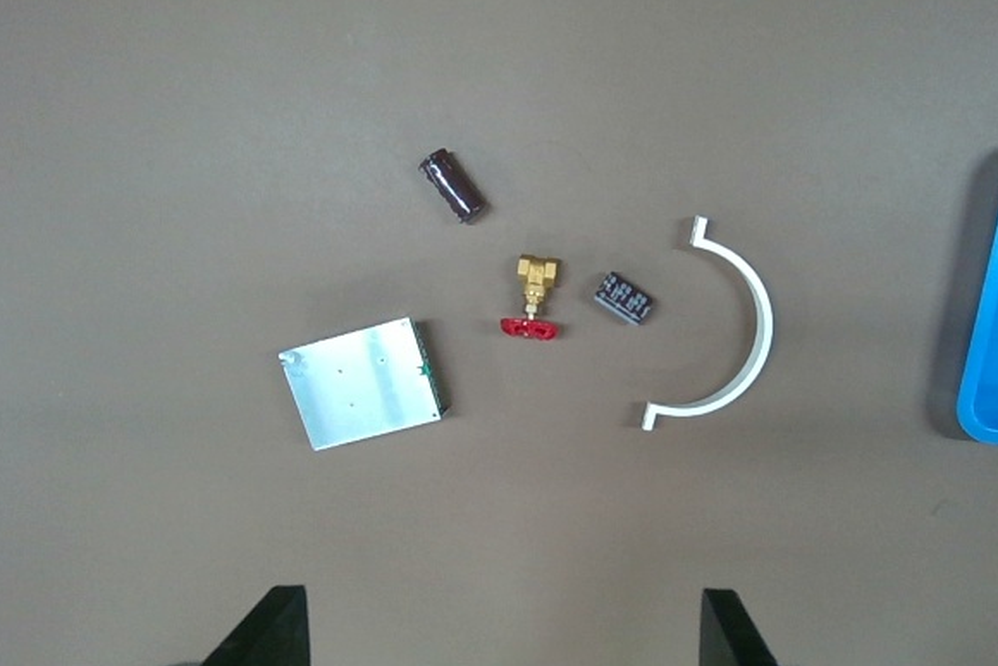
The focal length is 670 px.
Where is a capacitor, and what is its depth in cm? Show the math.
Pixel: (453, 186)
Edge pixels: (430, 154), (479, 216)
Size in pixels = sqrt((479 - 430)**2 + (216 - 154)**2) = 79 px
Real size ~ 6.8 cm
Depth = focal length * real size / size in pixels = 670 * 6.8 / 79 = 57.7 cm
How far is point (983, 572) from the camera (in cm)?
65.4
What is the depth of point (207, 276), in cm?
63.7
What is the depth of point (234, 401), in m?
0.664
